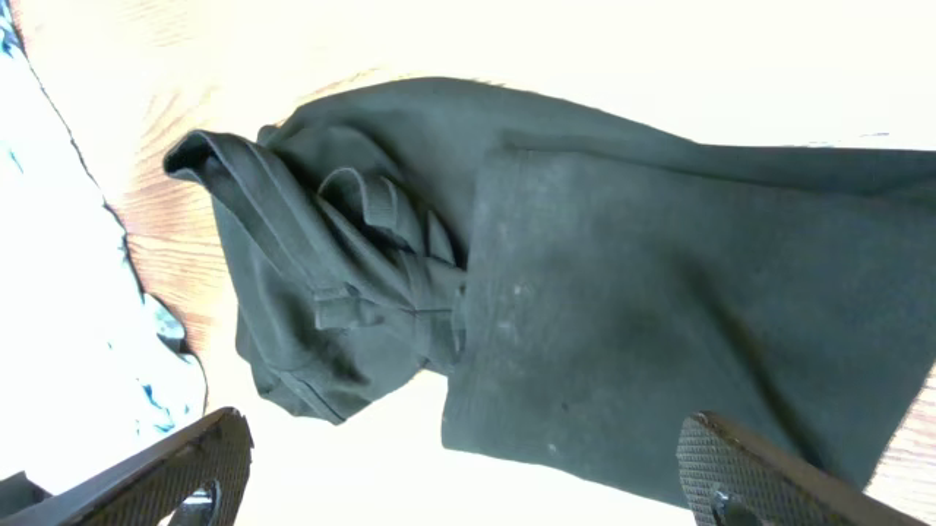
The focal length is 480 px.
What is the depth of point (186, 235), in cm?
41.3
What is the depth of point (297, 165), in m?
0.26
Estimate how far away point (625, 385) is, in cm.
22.2
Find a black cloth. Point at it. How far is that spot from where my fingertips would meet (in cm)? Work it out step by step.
Where the fingertips would meet: pixel (462, 434), depth: about 9.5 cm
Black cloth: pixel (635, 276), depth: about 21.7 cm
Forward = object depth - fingertip depth = 21.7 - 9.5 = 12.2 cm
Right of the fingertips: about 7.9 cm
Down from the fingertips: about -2.7 cm
Total distance = sqrt(forward^2 + right^2 + down^2) = sqrt(12.2^2 + 7.9^2 + (-2.7)^2) = 14.8 cm
